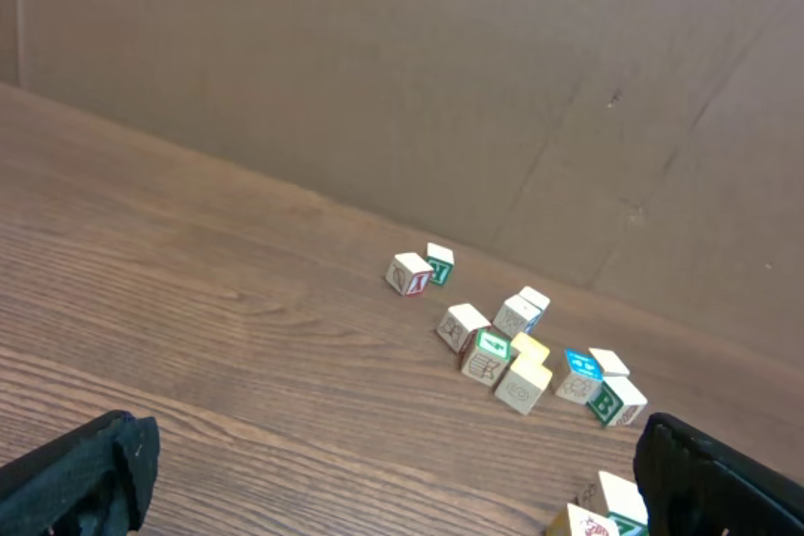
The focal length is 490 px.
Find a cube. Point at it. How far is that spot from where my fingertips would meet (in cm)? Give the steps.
Where the fingertips would meet: pixel (373, 440), depth ≈ 9.5 cm
Cube: pixel (617, 404), depth ≈ 40.2 cm
Forward = object depth - fingertip depth = 40.2 - 9.5 = 30.7 cm
Right of the fingertips ≈ 20.1 cm
Down from the fingertips ≈ 7.9 cm
Total distance = √(forward² + right² + down²) = √(30.7² + 20.1² + 7.9²) = 37.5 cm
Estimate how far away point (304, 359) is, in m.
0.35
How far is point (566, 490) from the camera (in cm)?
33.4
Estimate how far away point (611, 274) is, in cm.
64.8
